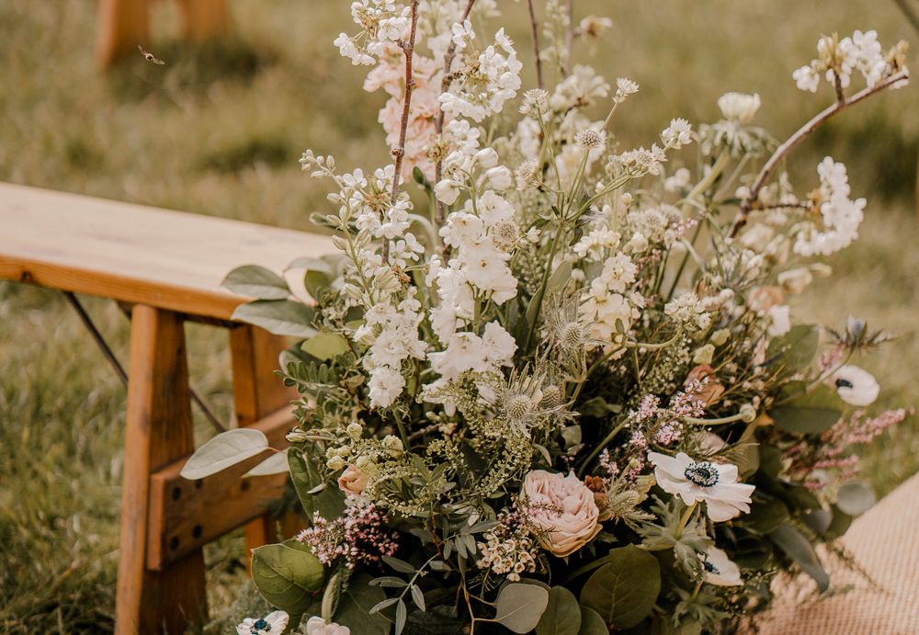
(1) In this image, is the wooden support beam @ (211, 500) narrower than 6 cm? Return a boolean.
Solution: False
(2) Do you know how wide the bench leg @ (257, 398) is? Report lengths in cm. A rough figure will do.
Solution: Roughly 7 cm.
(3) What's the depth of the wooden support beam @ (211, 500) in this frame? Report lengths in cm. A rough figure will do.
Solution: Roughly 149 cm.
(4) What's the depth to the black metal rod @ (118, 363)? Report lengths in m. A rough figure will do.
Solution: Roughly 1.55 m.
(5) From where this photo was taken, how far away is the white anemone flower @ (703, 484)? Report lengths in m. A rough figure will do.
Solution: Roughly 1.10 m.
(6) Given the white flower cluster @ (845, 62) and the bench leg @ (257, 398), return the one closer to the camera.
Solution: The white flower cluster.
